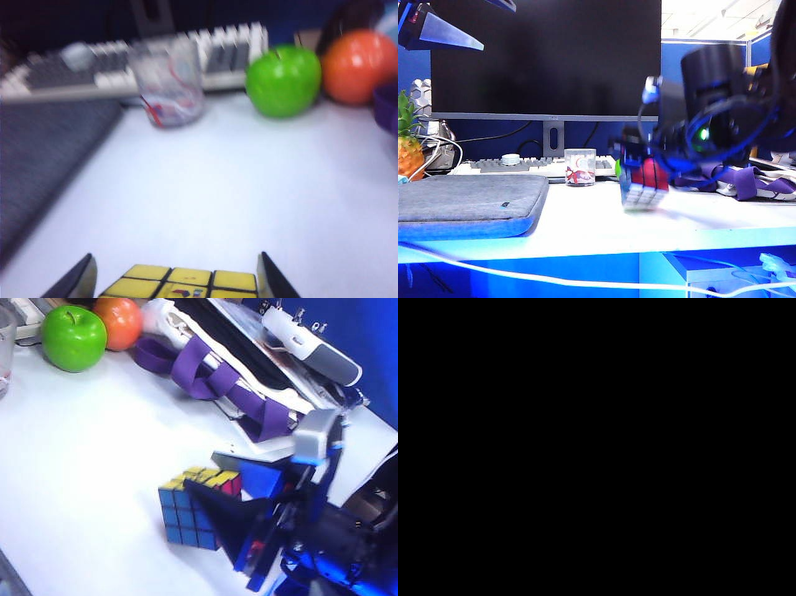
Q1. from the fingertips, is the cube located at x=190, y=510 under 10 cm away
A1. no

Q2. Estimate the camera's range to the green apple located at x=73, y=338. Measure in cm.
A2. 47.6 cm

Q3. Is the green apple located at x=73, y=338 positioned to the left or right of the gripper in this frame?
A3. left

